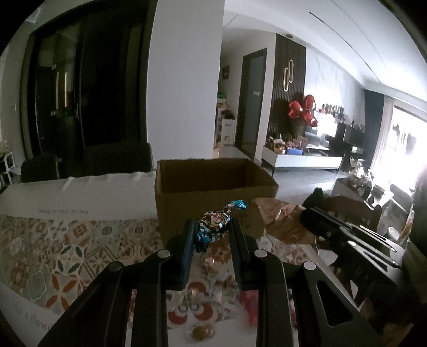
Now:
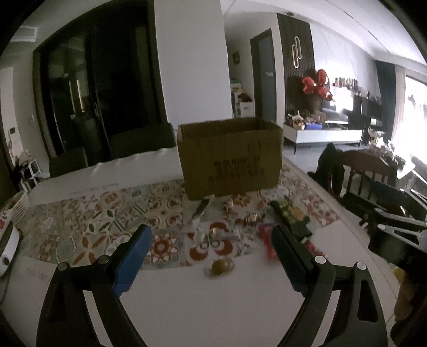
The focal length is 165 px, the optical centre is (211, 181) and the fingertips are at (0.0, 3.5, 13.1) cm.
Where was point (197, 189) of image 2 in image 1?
[173, 237]
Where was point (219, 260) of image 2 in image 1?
[199, 326]
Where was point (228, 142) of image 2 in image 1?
[215, 199]
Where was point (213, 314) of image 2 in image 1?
out of view
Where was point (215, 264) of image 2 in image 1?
[196, 330]
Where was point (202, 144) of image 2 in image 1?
[185, 199]
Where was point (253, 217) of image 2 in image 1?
[234, 281]
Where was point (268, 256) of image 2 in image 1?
[250, 323]
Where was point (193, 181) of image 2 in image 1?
[170, 228]
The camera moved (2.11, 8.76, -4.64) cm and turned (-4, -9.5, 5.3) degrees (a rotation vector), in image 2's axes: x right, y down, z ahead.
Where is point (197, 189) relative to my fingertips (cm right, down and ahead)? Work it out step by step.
In image 1: (173, 237)
Lens distortion: too large to triangulate
Depth by eye ≈ 37.4 cm
Right of the camera = (x − centre x) × depth / focal length = (197 − 211) × 37.4 / 165 = -3.2 cm
Down from the camera = (y − centre y) × depth / focal length = (189 − 181) × 37.4 / 165 = 1.8 cm
Offset = (right, down, depth) − fingertips = (-3.2, 1.8, 37.4) − (0.0, 3.5, 13.1) = (-3.2, -1.7, 24.3) cm
Would the fingertips close on that exact spot? no
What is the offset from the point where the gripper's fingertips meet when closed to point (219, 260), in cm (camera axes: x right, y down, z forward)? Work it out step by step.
In image 1: (199, 326)
Lens distortion: too large to triangulate
Depth by eye ≈ 24.0 cm
Right of the camera ≈ 1.2 cm
Down from the camera ≈ 12.5 cm
Offset = (right, down, depth) − fingertips = (1.2, 12.5, 24.0) − (0.0, 3.5, 13.1) = (1.2, 9.0, 10.9) cm
Would the fingertips close on that exact spot? no
